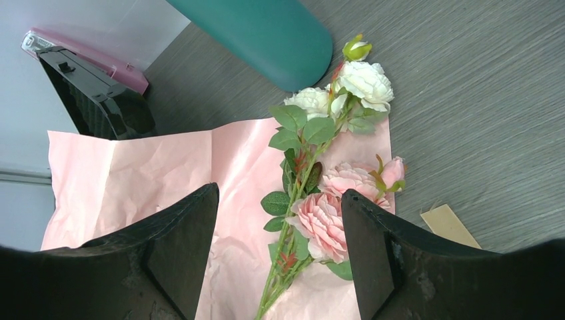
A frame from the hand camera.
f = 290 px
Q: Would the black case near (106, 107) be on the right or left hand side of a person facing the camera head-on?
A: right
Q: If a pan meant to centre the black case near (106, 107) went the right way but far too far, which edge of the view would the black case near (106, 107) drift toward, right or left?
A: right
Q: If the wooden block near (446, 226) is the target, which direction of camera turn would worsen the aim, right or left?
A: left
